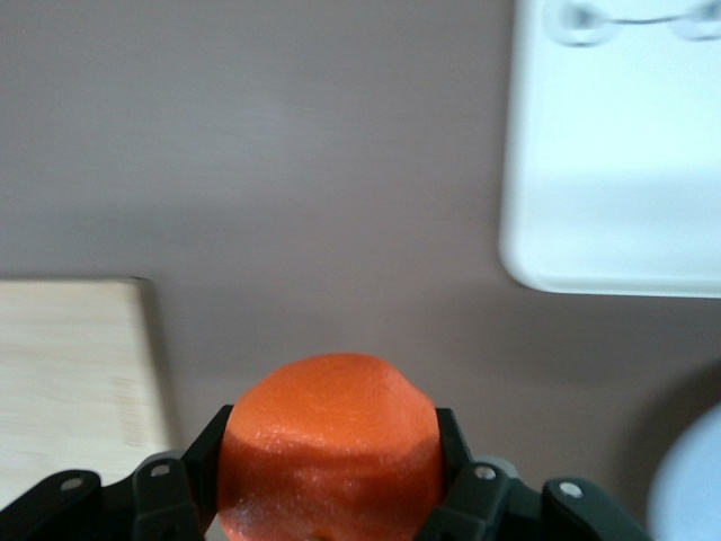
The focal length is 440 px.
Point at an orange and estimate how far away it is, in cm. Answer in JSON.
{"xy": [331, 445], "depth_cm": 12.1}
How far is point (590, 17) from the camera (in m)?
0.262
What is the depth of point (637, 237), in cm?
28.8
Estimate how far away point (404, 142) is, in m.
0.299
